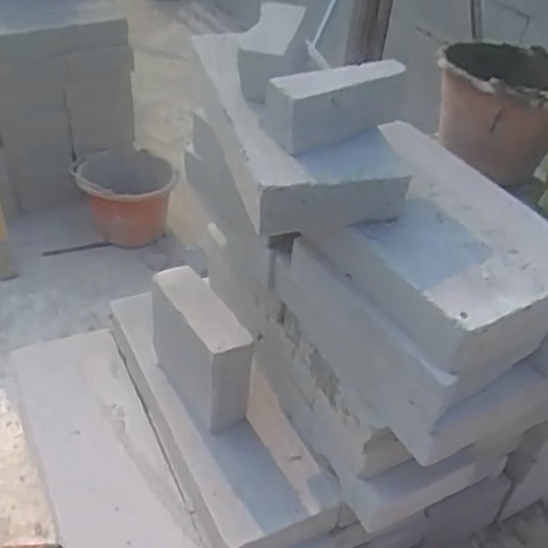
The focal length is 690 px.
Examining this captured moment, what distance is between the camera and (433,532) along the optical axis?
1.331 m

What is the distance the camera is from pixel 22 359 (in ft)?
4.542

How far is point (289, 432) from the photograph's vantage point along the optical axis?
1192 mm

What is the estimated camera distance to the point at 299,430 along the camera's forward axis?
1.186 m

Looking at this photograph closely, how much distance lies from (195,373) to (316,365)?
9.99 inches

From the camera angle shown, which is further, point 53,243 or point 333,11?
point 333,11

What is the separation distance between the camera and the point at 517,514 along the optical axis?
147.5cm

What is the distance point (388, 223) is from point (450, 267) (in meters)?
0.111

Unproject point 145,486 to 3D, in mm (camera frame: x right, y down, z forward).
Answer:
(-220, 366, 1182)

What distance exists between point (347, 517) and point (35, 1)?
1.676m

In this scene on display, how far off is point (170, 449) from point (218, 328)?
0.832ft

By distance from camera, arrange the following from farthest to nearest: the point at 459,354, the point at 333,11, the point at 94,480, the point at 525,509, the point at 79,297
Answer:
the point at 333,11 → the point at 79,297 → the point at 525,509 → the point at 94,480 → the point at 459,354

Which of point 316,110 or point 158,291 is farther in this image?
point 158,291

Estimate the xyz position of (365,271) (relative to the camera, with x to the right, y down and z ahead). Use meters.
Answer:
(0.121, -0.004, 0.909)

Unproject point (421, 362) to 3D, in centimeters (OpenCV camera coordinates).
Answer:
(18.3, 11.0, 85.1)

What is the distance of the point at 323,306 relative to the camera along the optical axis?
1.036 metres

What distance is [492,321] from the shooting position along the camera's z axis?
79.8 cm

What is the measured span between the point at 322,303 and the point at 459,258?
23.8 cm

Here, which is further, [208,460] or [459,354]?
[208,460]

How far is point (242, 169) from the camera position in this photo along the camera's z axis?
91.3 cm

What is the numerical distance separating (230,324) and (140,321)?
0.312 meters

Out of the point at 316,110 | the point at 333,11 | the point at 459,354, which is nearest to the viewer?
the point at 459,354

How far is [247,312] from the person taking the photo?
1340 millimetres
